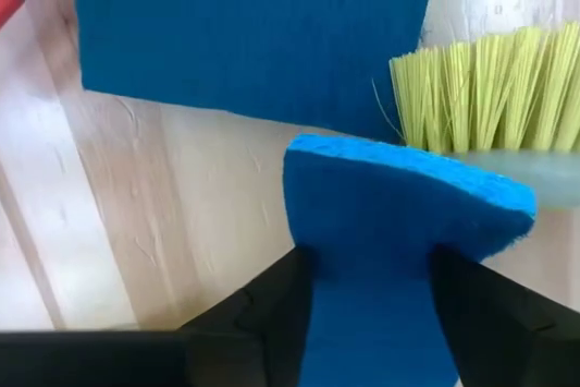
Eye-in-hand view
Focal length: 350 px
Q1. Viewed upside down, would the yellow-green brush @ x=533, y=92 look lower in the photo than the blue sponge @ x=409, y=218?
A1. Yes.

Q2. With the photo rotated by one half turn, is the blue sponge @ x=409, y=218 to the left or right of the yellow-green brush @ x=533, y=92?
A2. Right.

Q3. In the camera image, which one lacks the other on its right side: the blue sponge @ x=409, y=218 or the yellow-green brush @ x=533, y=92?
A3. The yellow-green brush.

